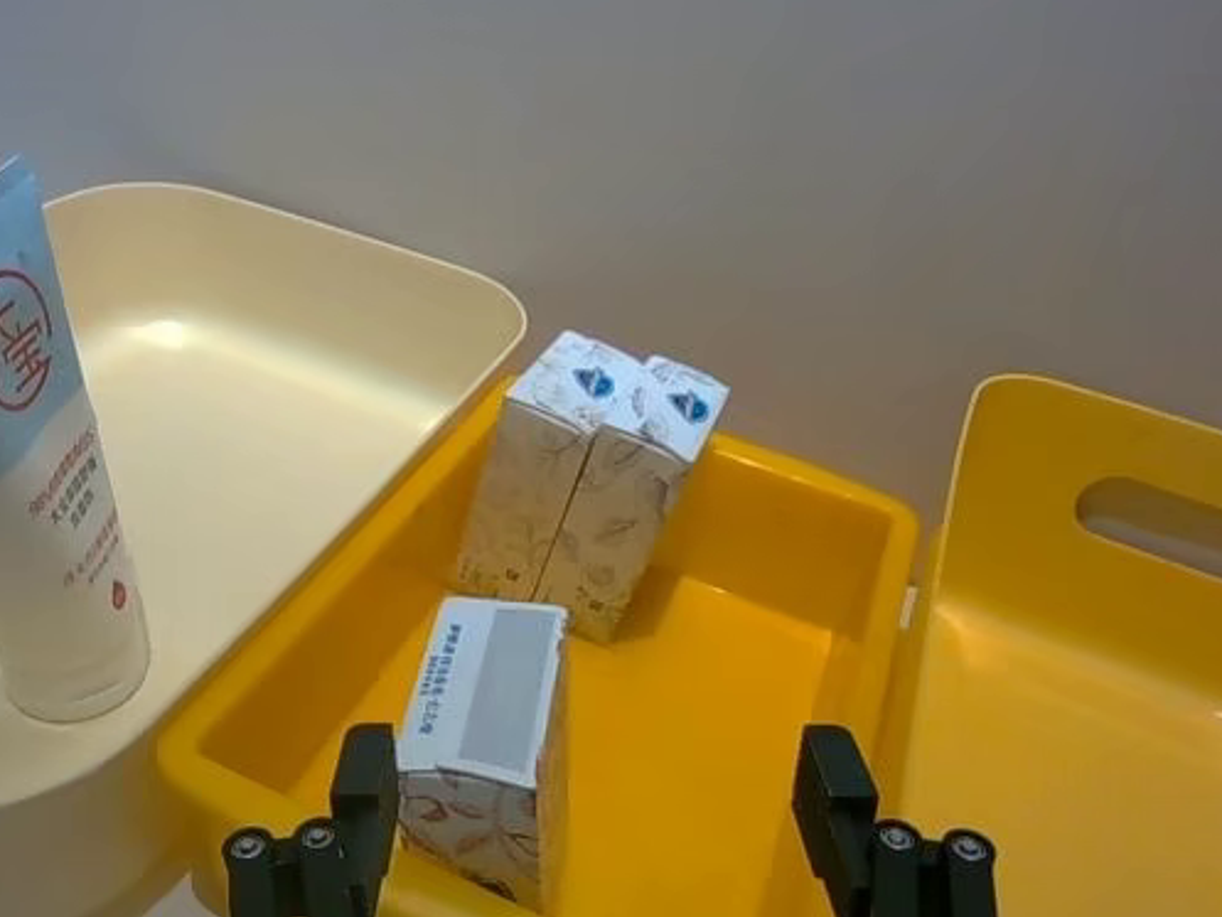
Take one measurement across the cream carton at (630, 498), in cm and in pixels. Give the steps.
True span: about 3.3 cm
Opposite edges: (582, 475), (666, 516)
Span in pixels = sqrt((666 - 582)^2 + (516 - 475)^2) = 93 px
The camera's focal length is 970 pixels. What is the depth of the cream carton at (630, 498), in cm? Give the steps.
Distance from the camera = focal length * true span / span in pixels = 970 * 3.3 / 93 = 34.4 cm
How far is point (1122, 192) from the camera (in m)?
0.339
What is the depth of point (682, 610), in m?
0.419
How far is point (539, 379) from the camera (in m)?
0.351
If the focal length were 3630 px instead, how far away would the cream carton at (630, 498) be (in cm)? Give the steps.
Distance from the camera = focal length * true span / span in pixels = 3630 * 3.3 / 93 = 128.8 cm
